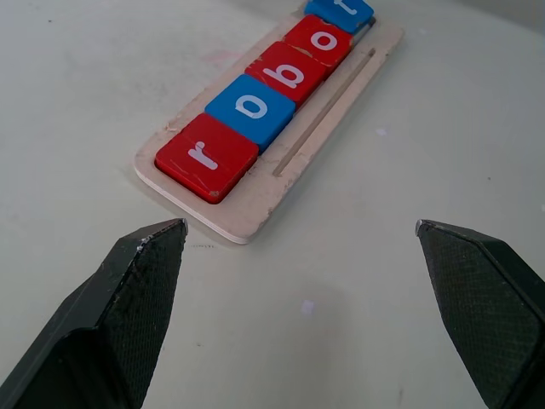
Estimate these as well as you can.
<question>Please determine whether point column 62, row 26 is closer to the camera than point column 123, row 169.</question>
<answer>no</answer>
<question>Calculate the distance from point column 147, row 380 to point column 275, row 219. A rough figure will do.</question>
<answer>About 0.08 meters apart.</answer>
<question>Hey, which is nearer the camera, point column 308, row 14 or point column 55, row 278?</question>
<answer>That's point column 55, row 278.</answer>
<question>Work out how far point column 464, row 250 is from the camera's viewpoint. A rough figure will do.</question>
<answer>About 0.08 meters.</answer>
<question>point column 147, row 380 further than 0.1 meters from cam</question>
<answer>no</answer>
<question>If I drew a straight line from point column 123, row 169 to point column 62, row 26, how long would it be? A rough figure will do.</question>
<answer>About 0.10 meters apart.</answer>
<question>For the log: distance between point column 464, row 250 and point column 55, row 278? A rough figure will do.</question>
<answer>Approximately 0.13 meters.</answer>
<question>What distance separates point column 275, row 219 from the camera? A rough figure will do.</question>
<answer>Point column 275, row 219 sits about 0.14 meters away.</answer>
